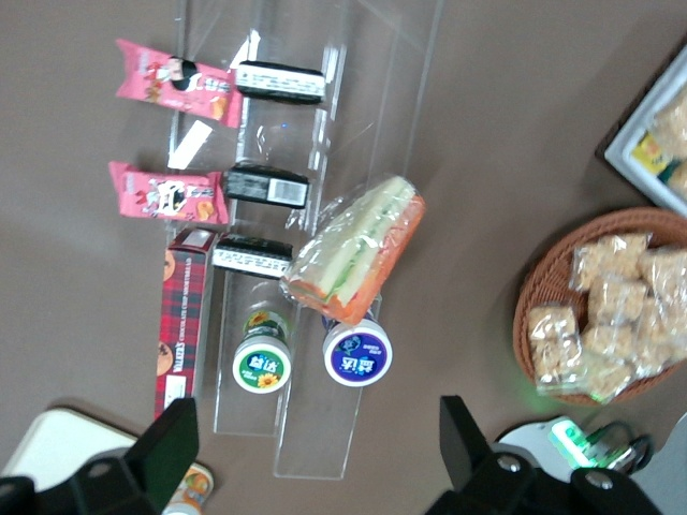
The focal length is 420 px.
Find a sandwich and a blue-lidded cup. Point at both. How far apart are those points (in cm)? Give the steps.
Sandwich: pixel (360, 252), depth ≈ 30.4 cm
Blue-lidded cup: pixel (357, 353), depth ≈ 32.8 cm
Offset across the image ≈ 8.0 cm
Depth offset = 32.8 - 30.4 = 2.4 cm
Distance = √(offset across the image² + depth offset²) = √(8.0² + 2.4²) = 8.4 cm
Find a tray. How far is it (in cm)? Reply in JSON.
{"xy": [42, 440], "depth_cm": 58.4}
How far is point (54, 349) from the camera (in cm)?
54.6
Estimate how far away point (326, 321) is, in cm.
37.5
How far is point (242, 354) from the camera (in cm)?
38.6
